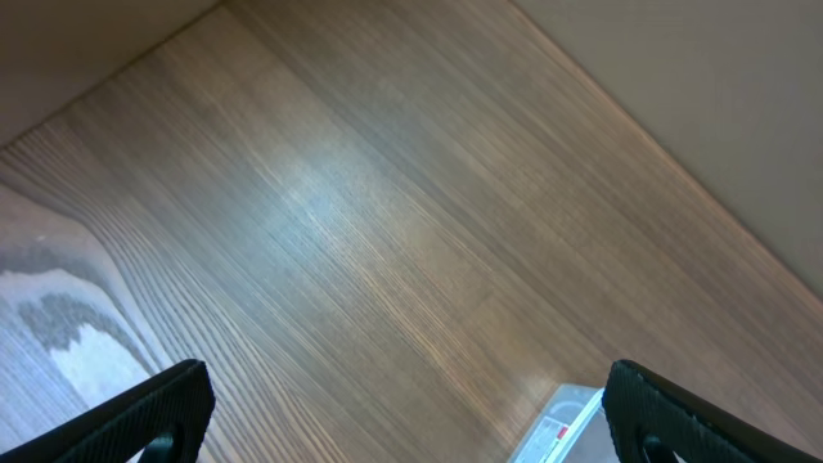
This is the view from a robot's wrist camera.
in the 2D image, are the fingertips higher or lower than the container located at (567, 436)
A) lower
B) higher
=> B
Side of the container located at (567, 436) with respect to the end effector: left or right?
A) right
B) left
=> A
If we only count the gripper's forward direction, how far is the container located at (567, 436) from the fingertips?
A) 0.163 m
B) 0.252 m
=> A
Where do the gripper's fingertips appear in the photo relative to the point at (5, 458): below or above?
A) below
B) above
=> B
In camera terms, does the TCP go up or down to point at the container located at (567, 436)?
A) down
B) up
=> A
